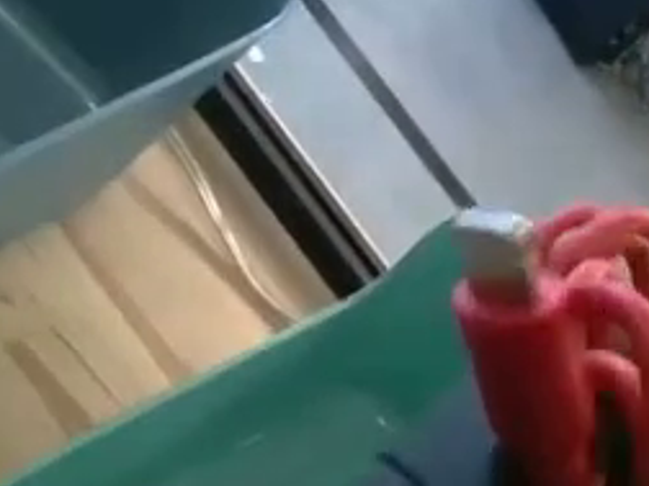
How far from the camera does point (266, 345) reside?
275mm

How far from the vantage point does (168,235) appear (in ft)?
1.229

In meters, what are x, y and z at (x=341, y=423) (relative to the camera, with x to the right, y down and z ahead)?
(0.009, 0.076, 0.356)

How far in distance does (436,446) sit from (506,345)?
12 mm

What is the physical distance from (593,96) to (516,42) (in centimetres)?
32.8

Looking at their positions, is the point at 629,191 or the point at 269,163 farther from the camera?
the point at 629,191

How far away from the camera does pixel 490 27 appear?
2434mm

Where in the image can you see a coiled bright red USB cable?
[580,392]

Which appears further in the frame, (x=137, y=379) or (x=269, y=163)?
(x=269, y=163)

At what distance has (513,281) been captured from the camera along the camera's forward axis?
7.3cm

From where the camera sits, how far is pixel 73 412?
31.4 cm

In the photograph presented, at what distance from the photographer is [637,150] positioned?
8.355 ft

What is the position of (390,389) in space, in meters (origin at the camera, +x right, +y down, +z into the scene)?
(0.030, 0.064, 0.364)

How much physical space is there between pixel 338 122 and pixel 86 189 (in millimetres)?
1558

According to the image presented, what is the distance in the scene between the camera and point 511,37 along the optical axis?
247.8 centimetres

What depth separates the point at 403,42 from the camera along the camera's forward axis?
214.5 cm

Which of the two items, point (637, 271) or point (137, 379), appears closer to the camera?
point (637, 271)

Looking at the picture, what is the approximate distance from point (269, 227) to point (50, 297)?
10.7 centimetres
